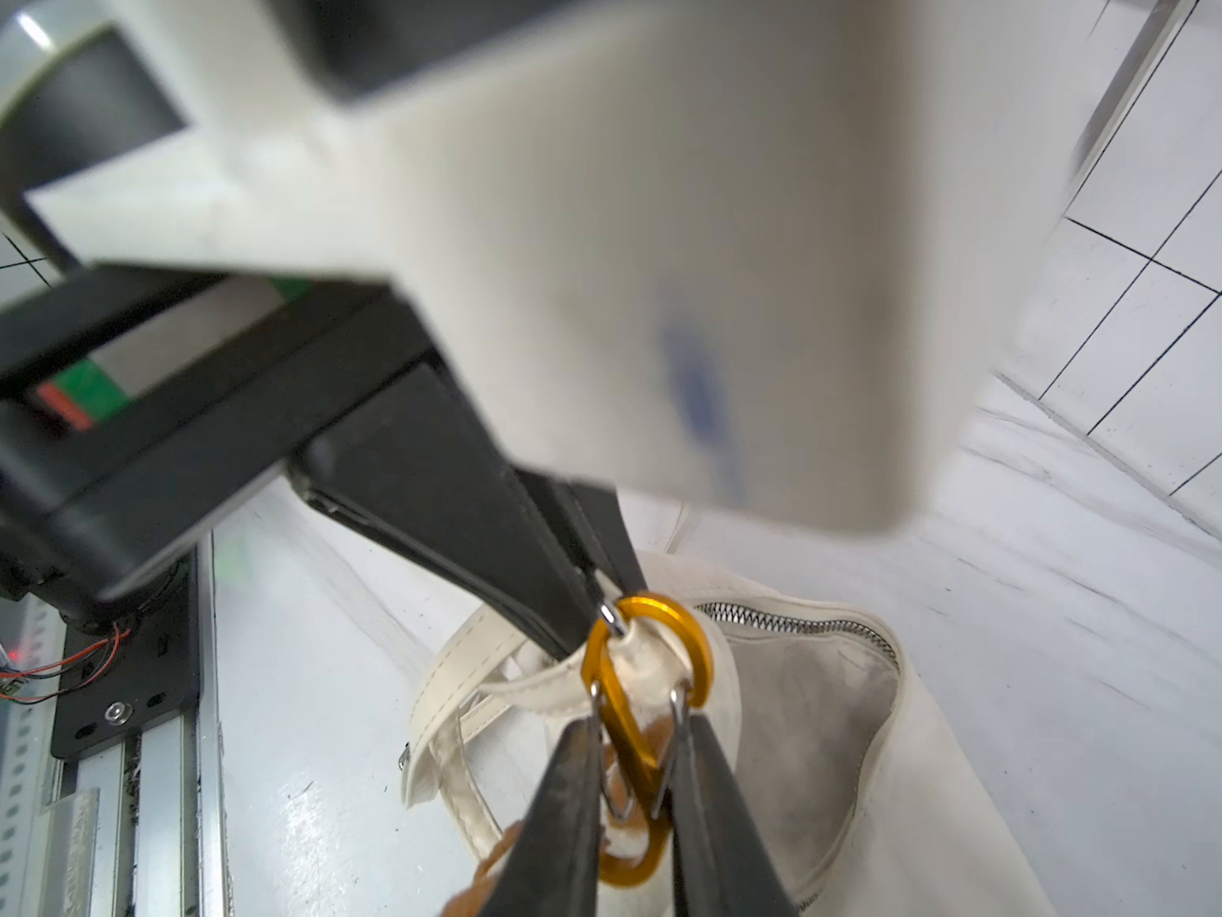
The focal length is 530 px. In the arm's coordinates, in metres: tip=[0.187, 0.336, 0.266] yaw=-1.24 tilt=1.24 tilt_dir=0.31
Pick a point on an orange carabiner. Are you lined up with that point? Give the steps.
Orange carabiner: at (650, 773)
Going straight down, the gripper lands at: (641, 746)
Error right in the image ~ 0.002 m
Error up in the image ~ -0.004 m
Image right, in the arm's axes = (cos(yaw), sin(yaw)) = (cos(-1.24), sin(-1.24)) = (0.325, -0.946)
Image up, in the arm's axes = (-sin(yaw), cos(yaw)) = (0.946, 0.325)
Move = error right * image right + error up * image up = 0.002 * (0.325, -0.946) + (-0.004) * (0.946, 0.325) = (-0.003, -0.003) m
Goal = tip + move = (0.187, 0.336) + (-0.003, -0.003) = (0.184, 0.333) m
Length of the move = sqrt((-0.003)**2 + (-0.003)**2) = 0.004 m
Lined up (within 0.02 m)? 0.004 < 0.02, so yes
